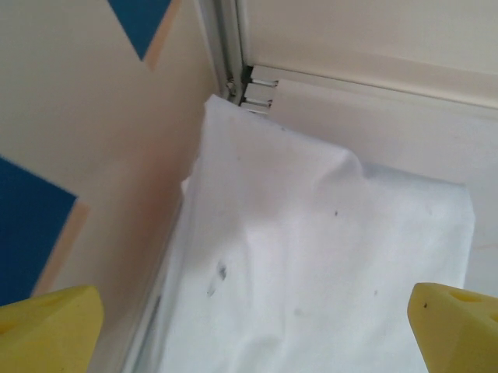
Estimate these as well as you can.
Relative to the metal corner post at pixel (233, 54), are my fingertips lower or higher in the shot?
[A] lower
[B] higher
[A]
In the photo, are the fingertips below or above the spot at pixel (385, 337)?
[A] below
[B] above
[B]
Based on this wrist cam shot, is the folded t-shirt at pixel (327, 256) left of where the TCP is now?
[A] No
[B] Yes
[A]
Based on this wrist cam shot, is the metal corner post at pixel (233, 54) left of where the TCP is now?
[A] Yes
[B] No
[A]
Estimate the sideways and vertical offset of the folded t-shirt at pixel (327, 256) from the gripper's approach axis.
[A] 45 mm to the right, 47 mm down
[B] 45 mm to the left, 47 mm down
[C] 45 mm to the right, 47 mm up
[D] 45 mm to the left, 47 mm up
[A]
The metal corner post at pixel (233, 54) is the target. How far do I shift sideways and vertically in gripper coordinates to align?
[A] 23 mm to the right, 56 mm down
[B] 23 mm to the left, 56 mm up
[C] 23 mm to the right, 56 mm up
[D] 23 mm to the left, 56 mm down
[B]
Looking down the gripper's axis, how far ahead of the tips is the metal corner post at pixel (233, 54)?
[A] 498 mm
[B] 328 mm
[B]
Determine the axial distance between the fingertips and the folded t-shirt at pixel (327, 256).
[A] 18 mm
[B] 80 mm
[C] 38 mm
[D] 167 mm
[B]
